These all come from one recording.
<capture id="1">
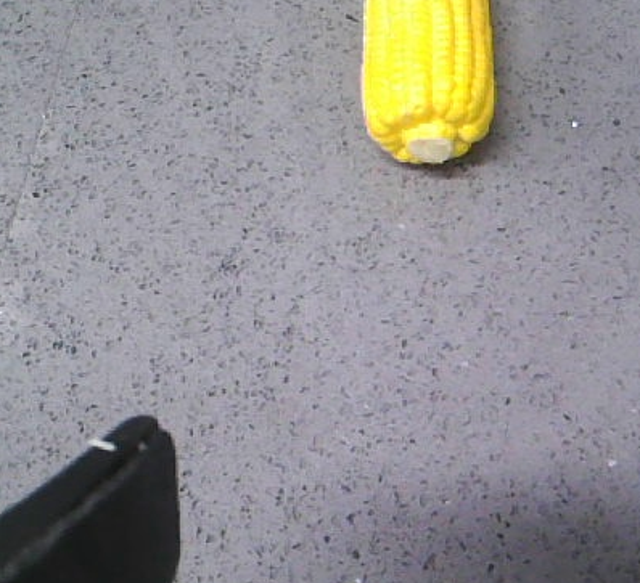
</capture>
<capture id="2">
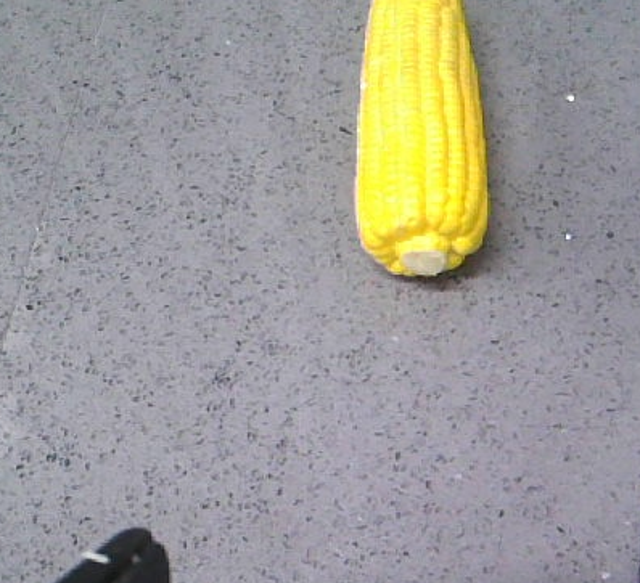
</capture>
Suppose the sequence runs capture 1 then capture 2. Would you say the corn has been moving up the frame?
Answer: no
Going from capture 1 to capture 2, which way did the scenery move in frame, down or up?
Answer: down
